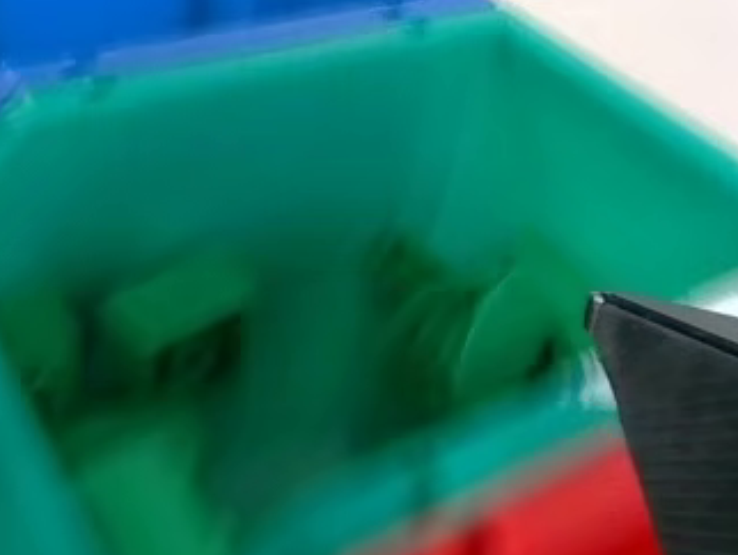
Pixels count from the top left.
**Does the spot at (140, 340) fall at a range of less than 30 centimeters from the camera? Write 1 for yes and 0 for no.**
1

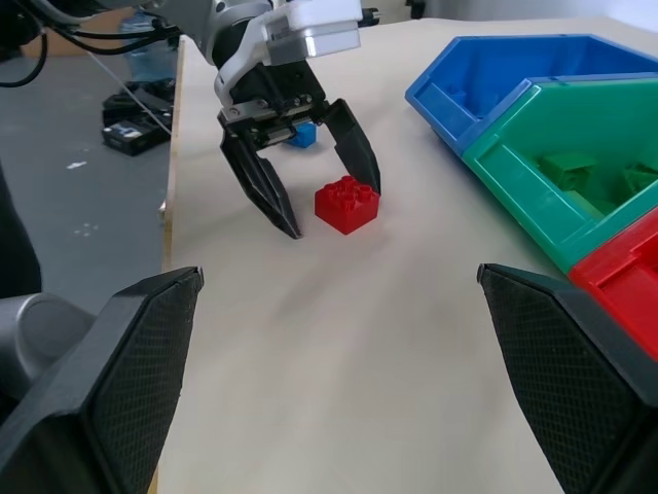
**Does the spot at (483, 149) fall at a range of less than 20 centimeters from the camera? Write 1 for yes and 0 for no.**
0

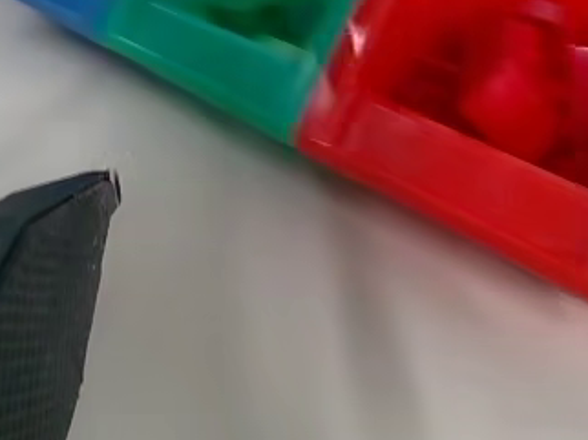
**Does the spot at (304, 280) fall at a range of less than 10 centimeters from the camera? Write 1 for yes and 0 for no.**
0

